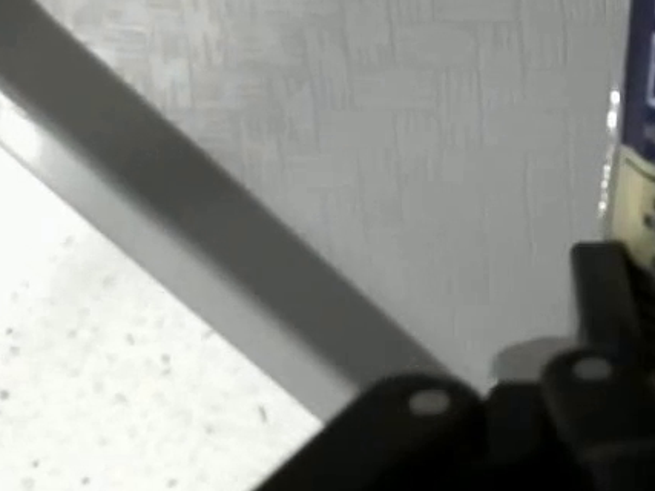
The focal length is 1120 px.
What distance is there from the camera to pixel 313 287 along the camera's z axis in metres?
0.231

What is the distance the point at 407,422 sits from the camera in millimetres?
119

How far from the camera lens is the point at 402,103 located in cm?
21.6

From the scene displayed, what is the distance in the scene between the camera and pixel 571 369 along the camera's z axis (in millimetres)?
125

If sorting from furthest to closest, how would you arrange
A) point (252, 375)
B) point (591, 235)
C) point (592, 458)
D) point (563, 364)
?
point (252, 375)
point (591, 235)
point (563, 364)
point (592, 458)

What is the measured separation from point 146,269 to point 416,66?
66 mm

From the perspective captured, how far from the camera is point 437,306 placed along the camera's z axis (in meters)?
0.230

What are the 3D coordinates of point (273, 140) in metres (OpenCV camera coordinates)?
(-0.010, -0.021, 0.227)

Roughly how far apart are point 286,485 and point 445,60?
0.118 metres

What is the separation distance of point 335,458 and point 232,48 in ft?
0.408

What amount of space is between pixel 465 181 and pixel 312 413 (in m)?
0.056

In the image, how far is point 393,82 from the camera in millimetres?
215

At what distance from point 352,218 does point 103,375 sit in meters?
0.073

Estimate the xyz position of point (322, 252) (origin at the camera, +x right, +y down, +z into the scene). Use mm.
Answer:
(0, 1, 233)

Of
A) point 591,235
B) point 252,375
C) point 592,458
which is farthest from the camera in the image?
point 252,375

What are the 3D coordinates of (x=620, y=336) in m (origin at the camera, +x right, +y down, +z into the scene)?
(0.036, 0.011, 0.134)

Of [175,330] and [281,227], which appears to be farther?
[175,330]

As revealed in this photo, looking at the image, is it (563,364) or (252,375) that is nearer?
(563,364)

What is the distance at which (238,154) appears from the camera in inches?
9.06

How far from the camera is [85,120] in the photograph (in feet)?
0.739

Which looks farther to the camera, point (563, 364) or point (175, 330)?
point (175, 330)

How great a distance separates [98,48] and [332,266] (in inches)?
2.48

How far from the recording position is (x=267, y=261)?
0.229 m
